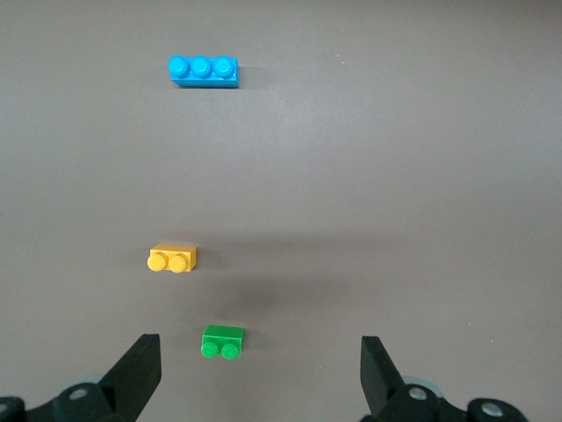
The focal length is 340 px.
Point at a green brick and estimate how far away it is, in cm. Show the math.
Position in the image: (221, 338)
Endpoints: (202, 340), (242, 344)
Apparent span = √((242 - 202)² + (344 - 340)²) = 40 px
True span ≈ 6.5 cm
Depth = focal length · true span / apparent span = 340 · 6.5 / 40 = 55.2 cm
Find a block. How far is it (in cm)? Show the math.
Position in the image: (190, 72)
Endpoints: (169, 71), (238, 71)
Apparent span = 238 - 169 = 69 px
True span ≈ 9.4 cm
Depth = focal length · true span / apparent span = 340 · 9.4 / 69 = 46.3 cm
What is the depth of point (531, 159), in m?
0.546
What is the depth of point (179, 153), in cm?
53.6
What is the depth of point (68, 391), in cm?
10.6
